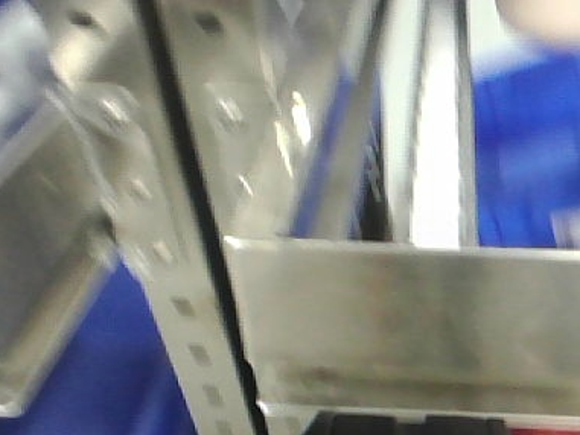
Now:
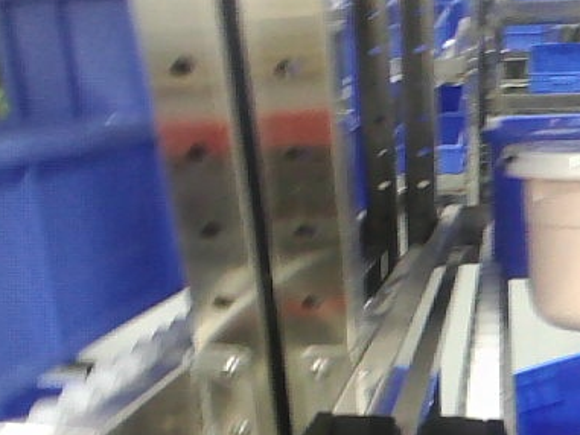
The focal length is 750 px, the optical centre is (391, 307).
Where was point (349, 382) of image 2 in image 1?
[272, 127]
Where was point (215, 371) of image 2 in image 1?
[97, 120]
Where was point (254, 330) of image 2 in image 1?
[139, 63]
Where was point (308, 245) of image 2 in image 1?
out of view
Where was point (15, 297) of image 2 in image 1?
out of view
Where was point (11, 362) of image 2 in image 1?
out of view
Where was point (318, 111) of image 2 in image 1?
out of view
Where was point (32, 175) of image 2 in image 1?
out of view
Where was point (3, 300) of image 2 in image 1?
out of view
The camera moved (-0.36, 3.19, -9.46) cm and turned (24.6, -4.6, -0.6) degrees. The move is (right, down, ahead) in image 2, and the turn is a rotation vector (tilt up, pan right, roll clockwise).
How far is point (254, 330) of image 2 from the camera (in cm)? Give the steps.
Match in image 1: (139, 63)
Lens distortion: small
With the camera's turn undone = (139, 63) rotated by (-24.6, 4.6, 0.6) degrees = (215, 393)
Parallax in y = 393 - 330 = 63 px
Pixels from centre = 393 - 307 = 86 px
Depth = (focal length * move down - pixels from centre * move ahead) / parallax = (750 * 3.19 - 86 * (-9.46)) / 63 = (2392.5 - (-813.56)) / 63 = 3206.06 / 63 = 50.9 cm
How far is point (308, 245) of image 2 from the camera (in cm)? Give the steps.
Match in image 1: out of view, so can't triangulate
Estimated depth ~ 46.7 cm
